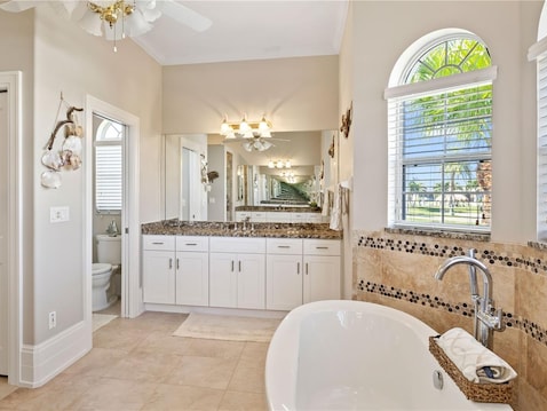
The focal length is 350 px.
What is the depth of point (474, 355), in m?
1.412
